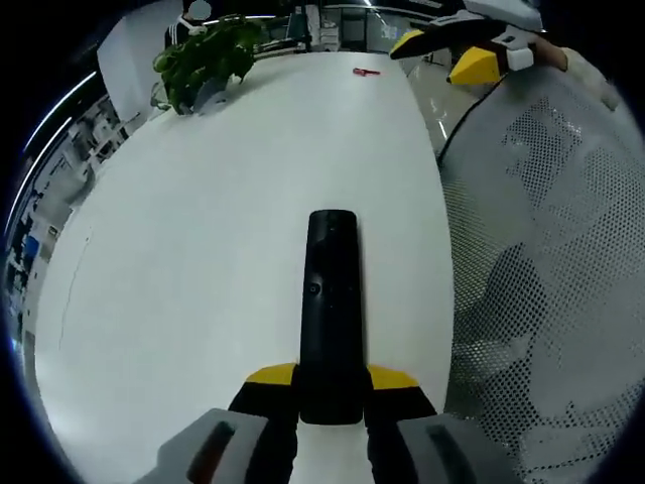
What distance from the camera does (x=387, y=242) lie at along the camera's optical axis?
0.166 meters

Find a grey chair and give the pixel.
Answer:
(554,272)

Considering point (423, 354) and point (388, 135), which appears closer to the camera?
point (423, 354)

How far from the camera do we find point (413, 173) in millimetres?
208

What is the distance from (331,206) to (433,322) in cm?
12.8

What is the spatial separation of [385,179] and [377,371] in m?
0.178

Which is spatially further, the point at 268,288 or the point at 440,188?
the point at 440,188

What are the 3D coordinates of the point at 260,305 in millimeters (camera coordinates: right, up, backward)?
(-53, -33, -145)

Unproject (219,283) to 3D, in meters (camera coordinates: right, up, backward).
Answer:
(-0.093, -0.019, -0.153)

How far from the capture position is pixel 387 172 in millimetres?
208

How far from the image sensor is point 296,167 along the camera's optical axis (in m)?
0.216

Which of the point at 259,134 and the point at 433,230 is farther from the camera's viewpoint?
the point at 259,134

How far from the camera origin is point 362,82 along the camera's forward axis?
398 mm

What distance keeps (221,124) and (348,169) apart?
30.3 centimetres

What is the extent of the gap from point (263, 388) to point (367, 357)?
0.244ft

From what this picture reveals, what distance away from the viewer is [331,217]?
0.520 ft

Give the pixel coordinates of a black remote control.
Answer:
[331,303]

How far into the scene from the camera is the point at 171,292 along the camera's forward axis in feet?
0.491

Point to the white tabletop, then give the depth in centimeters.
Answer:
(222, 232), 17.8 centimeters

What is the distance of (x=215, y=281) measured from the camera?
0.506ft

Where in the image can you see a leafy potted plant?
(204, 61)
